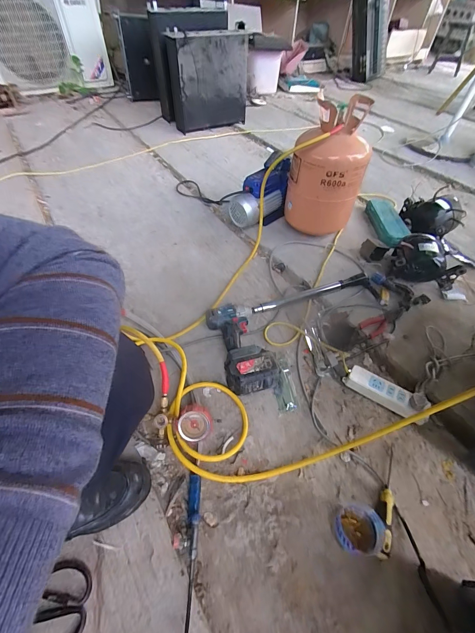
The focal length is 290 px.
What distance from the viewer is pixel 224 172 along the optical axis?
1425 millimetres

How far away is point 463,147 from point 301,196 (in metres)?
1.390

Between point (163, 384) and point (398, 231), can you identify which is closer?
point (163, 384)

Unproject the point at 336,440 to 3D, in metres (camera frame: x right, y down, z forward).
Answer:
(0.218, 0.274, 0.640)

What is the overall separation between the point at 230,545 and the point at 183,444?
0.195 meters

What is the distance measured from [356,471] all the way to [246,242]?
81.1 cm

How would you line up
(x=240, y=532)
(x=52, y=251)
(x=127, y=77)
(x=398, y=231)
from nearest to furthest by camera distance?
1. (x=52, y=251)
2. (x=240, y=532)
3. (x=398, y=231)
4. (x=127, y=77)

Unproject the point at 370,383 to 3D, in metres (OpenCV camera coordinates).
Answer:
(0.313, 0.158, 0.684)

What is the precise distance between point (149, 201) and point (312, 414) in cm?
110.4

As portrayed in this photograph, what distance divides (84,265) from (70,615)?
585mm

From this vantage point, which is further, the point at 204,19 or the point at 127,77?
the point at 127,77

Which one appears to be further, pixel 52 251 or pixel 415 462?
pixel 415 462

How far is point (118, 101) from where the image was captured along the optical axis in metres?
2.271

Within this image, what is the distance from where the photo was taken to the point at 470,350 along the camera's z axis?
76.9 centimetres

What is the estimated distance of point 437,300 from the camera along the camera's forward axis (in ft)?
2.943

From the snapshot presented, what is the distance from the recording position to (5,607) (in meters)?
0.097

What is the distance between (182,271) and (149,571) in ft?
2.523

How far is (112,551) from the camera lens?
500mm

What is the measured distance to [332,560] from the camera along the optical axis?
0.509 metres

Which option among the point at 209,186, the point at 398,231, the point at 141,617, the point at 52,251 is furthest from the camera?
the point at 209,186

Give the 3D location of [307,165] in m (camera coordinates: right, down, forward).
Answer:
(0.214, -0.459, 0.885)

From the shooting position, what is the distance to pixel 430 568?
504 millimetres

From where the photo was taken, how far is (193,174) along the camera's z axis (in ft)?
4.794
